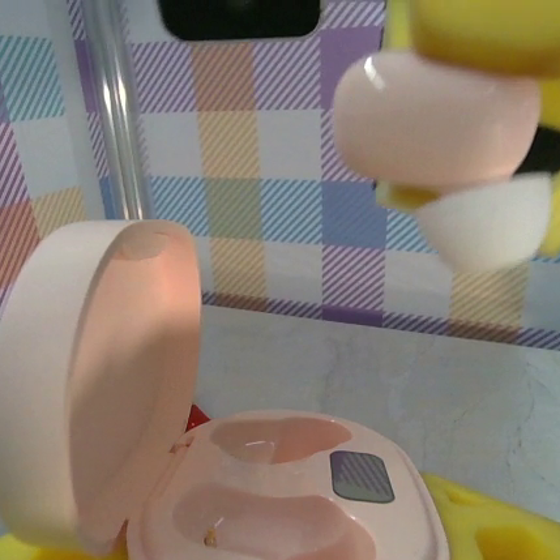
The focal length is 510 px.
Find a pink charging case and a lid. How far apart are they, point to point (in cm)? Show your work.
Pink charging case: pixel (256, 518), depth ≈ 6.5 cm
Lid: pixel (97, 355), depth ≈ 6.7 cm
Offset in the image plane ≈ 2.9 cm
Depth offset = 6.7 - 6.5 = 0.2 cm
Straight-line distance = sqrt(offset in the image plane^2 + depth offset^2) = sqrt(2.9^2 + 0.2^2) = 2.9 cm
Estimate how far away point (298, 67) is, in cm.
62.6
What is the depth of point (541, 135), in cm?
6.2
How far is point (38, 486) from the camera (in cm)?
4.8
